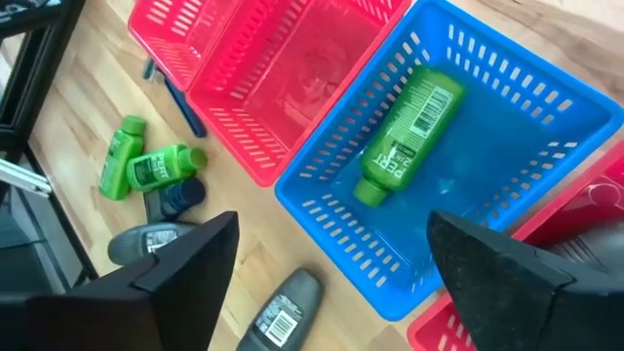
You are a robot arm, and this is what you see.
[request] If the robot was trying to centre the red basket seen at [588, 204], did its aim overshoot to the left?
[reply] yes
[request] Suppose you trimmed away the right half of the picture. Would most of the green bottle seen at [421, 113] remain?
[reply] no
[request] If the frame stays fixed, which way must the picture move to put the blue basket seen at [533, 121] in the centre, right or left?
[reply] left
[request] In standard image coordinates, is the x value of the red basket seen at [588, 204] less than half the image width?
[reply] no
